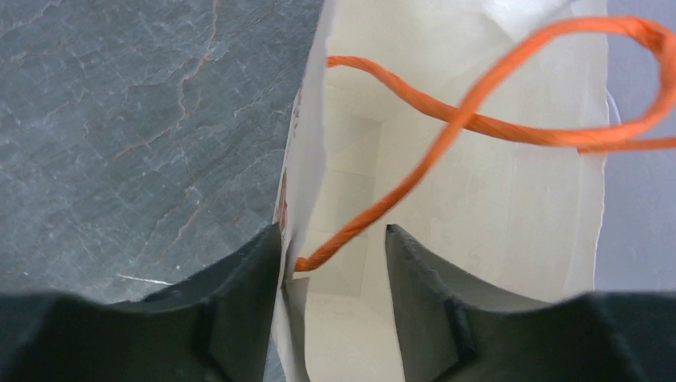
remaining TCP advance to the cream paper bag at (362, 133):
0.228 metres.
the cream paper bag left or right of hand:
Right.
